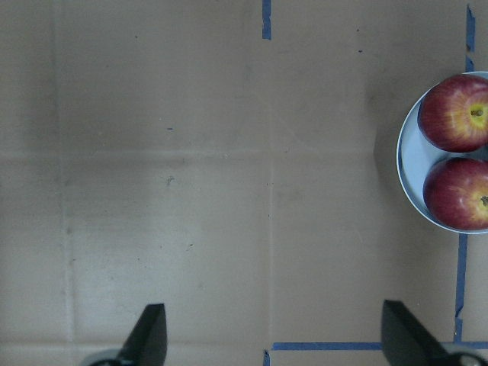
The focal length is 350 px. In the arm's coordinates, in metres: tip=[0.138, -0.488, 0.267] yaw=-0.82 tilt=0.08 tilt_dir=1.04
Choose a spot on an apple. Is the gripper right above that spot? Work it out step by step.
Apple: pixel (453, 113)
Spot straight below the gripper: (261, 227)
Offset right in the image: about 0.186 m
Offset up in the image: about 0.119 m
Image right, in the arm's axes = (cos(yaw), sin(yaw)) = (cos(-0.82), sin(-0.82)) = (0.682, -0.731)
Image up, in the arm's axes = (-sin(yaw), cos(yaw)) = (0.731, 0.682)
Move = offset right * image right + offset up * image up = 0.186 * (0.682, -0.731) + 0.119 * (0.731, 0.682) = (0.214, -0.055) m
Target = tip + move = (0.138, -0.488) + (0.214, -0.055) = (0.352, -0.543) m
Length of the move = sqrt(0.214^2 + (-0.055)^2) = 0.221 m
Lined up (within 0.02 m)? 0.221 >= 0.02, so no
